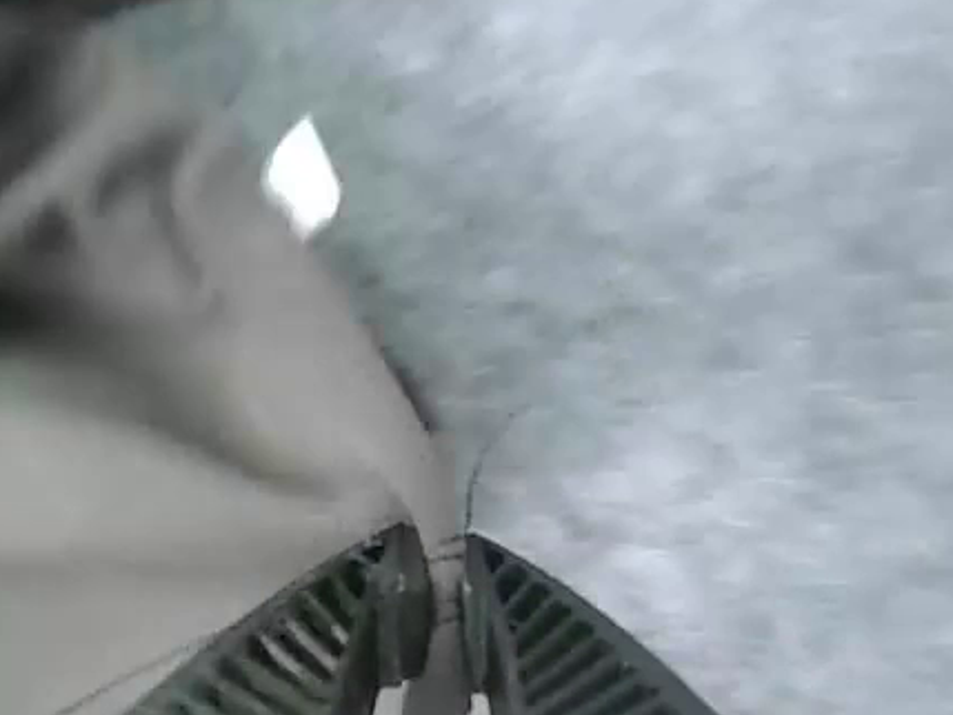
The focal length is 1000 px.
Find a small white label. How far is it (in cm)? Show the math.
Location: (301, 172)
Endpoints: (280, 138), (325, 228)
Span in the image = √((325 - 280)² + (228 - 138)²) = 101 px
Actual span ≈ 1.8 cm
Distance = focal length · actual span / span in the image = 1000 · 1.8 / 101 = 17.8 cm
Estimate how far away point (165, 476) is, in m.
0.150
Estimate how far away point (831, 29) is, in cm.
17.8
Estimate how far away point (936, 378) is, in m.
0.199
